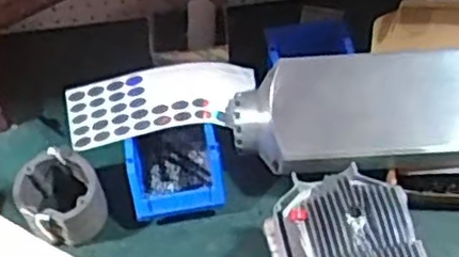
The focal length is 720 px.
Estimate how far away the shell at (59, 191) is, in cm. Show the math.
Endpoints: (59, 147), (59, 246)
True span ~ 12.6 cm
Span in pixels = 246 - 147 = 99 px
Distance = focal length * true span / span in pixels = 720 * 12.6 / 99 = 91.6 cm
